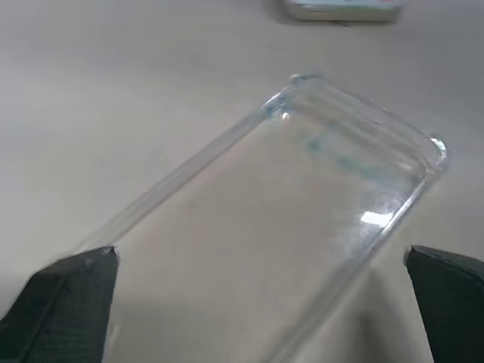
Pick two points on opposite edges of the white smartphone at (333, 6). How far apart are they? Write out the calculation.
True span ≈ 5.2 cm
Edges: (285, 6), (400, 6)
Span in the image = 400 - 285 = 115 px
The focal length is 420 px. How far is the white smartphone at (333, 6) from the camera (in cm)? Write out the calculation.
Depth = focal length * true span / span in the image = 420 * 5.2 / 115 = 19.0 cm
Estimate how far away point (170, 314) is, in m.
0.10
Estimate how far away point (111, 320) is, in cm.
10.3
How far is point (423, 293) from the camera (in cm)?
8.9
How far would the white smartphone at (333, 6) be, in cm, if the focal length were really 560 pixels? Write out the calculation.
Depth = focal length * true span / span in the image = 560 * 5.2 / 115 = 25.3 cm
